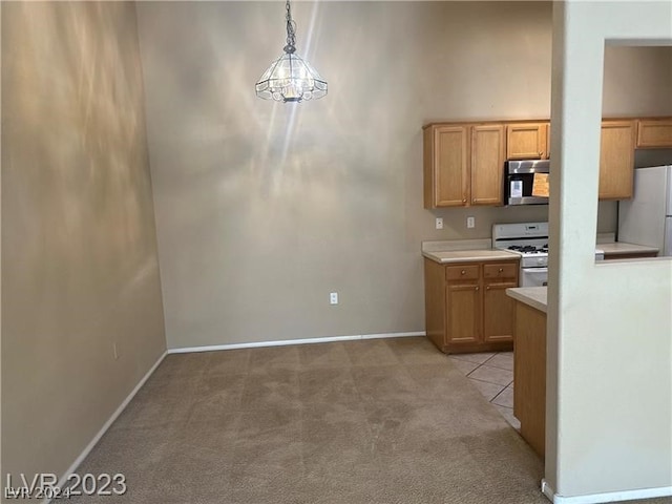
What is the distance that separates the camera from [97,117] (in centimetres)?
309

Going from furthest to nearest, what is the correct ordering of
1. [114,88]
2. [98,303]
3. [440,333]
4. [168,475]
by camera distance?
[440,333]
[114,88]
[98,303]
[168,475]

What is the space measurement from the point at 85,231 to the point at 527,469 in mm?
2995

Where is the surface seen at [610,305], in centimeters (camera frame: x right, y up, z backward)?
(125, -24, -196)

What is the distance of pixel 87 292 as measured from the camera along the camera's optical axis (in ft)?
9.12

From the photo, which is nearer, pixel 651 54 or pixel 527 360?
pixel 527 360

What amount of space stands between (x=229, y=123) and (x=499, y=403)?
3.45 metres

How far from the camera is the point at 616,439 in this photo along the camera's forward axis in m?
2.05

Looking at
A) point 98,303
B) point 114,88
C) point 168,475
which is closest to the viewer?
point 168,475

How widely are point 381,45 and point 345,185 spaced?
143cm

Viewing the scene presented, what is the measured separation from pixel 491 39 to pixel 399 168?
1.59m

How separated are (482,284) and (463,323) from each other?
16.4 inches

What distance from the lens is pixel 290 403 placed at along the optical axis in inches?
127

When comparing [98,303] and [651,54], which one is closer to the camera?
[98,303]

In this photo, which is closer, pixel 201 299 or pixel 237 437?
pixel 237 437

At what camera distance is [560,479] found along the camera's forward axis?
2.05 meters

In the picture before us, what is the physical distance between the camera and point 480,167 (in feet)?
13.8

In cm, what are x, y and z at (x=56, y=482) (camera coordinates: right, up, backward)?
(-148, -122, -228)

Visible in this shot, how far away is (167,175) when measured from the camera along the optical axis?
14.0ft

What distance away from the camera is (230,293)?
4461 mm

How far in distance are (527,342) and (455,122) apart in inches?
99.7

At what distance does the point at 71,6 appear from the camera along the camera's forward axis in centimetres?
277

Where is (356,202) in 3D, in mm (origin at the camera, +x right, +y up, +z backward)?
(212, 515, -4469)
